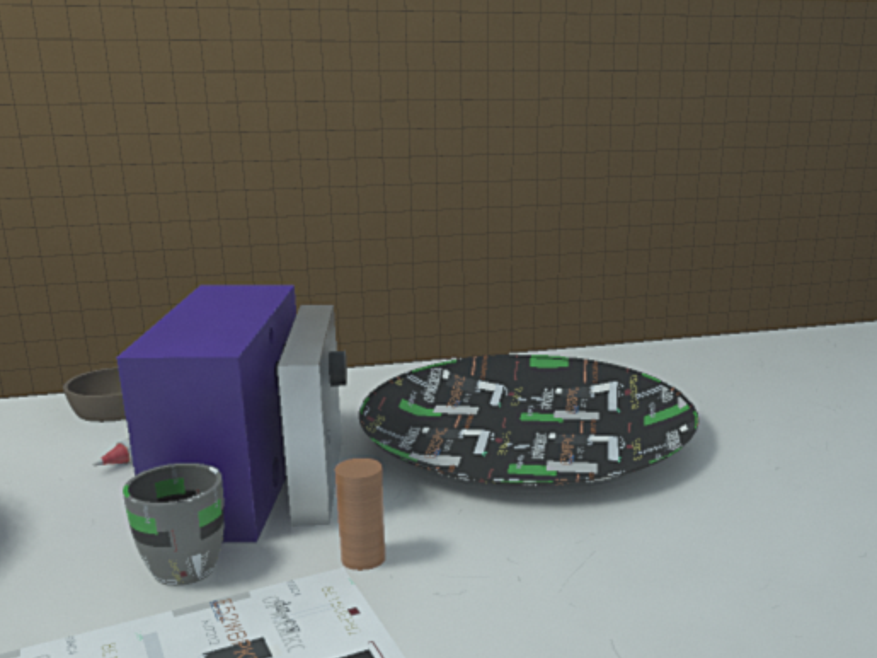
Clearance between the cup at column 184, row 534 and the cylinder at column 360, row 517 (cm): 5.8
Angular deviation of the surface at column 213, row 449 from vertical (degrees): 0
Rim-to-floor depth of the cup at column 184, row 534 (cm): 4.5
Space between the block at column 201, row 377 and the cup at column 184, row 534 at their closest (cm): 0.4
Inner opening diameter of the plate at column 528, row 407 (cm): 23.6
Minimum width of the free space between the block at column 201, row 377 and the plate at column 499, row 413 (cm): 3.9
